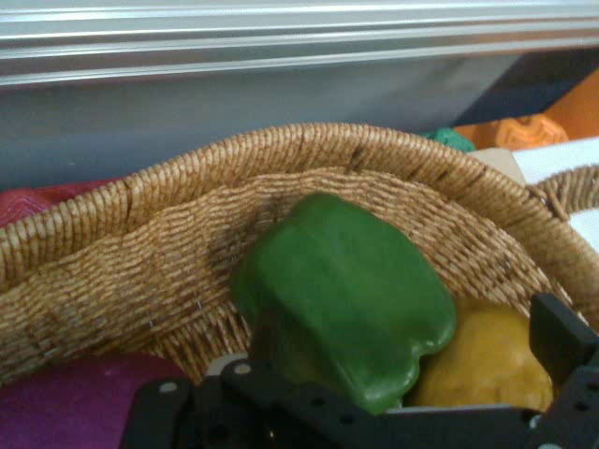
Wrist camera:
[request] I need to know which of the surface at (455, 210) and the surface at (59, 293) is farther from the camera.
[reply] The surface at (455, 210).
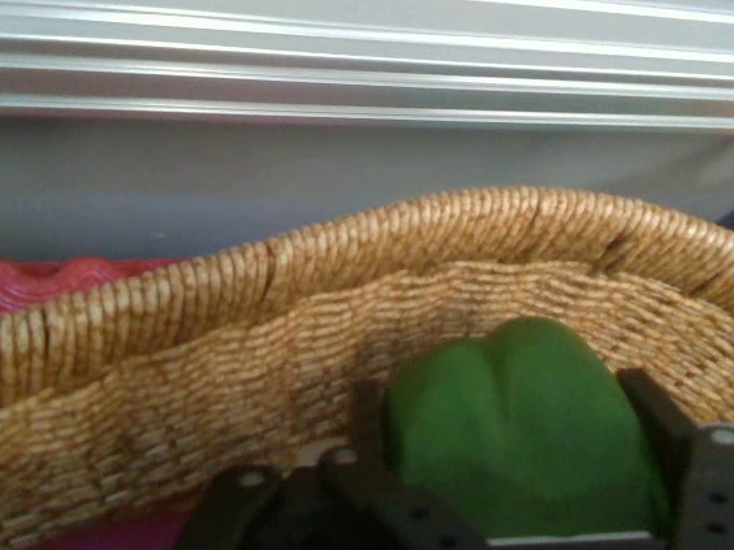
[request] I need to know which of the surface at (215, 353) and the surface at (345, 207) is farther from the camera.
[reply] The surface at (345, 207).
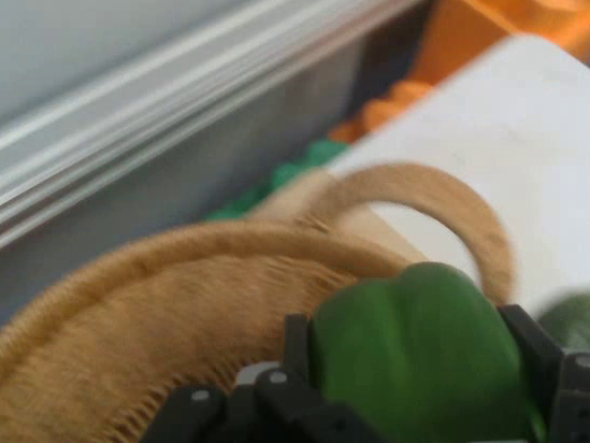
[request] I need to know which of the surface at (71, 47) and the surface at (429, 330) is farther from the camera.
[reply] The surface at (71, 47).
